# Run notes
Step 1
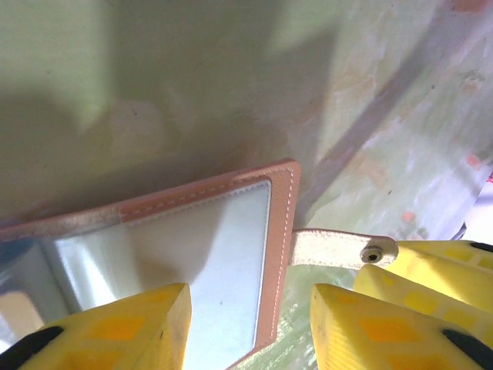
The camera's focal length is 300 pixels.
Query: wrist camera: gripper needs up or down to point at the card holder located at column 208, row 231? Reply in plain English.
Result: As shown by the wrist cam, the gripper reaches the card holder located at column 208, row 231 in aim by moving up.
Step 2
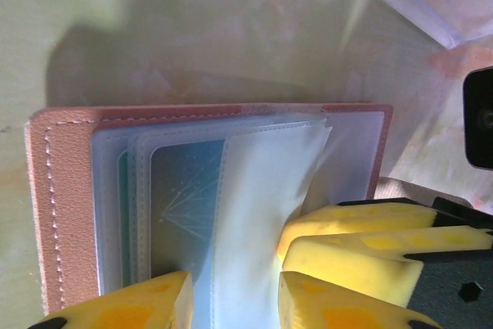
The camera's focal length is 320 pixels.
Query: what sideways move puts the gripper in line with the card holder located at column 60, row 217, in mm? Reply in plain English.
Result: Relative to the jaws, the side-to-side position of the card holder located at column 60, row 217 is 41 mm left.
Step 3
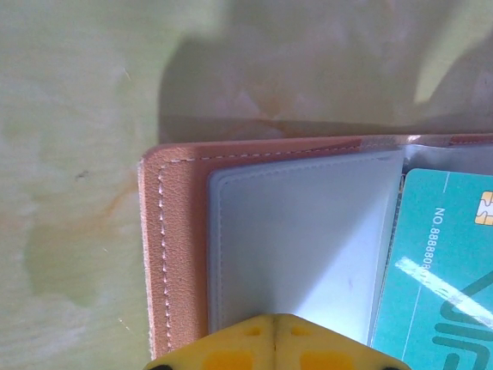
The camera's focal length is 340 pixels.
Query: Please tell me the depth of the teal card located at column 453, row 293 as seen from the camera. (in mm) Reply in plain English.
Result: The distance from the camera to the teal card located at column 453, row 293 is 113 mm.
